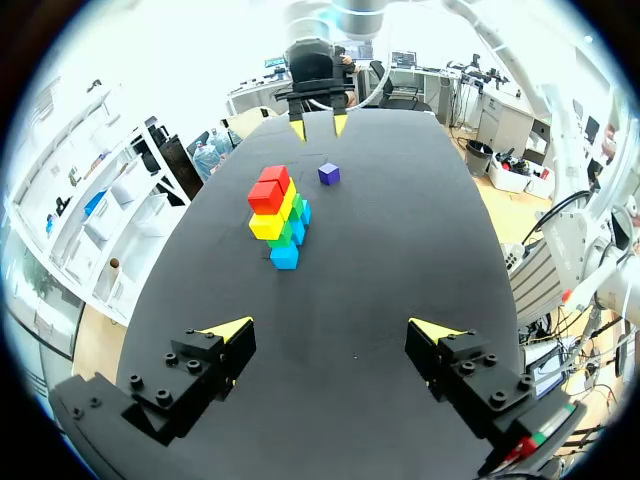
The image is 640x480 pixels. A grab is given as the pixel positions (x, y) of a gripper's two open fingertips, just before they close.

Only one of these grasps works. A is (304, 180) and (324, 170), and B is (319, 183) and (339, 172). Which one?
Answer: B

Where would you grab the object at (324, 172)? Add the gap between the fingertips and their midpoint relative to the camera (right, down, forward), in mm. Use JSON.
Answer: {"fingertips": [[314, 186], [344, 171]], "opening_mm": 74, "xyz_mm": [1, -134, 411]}

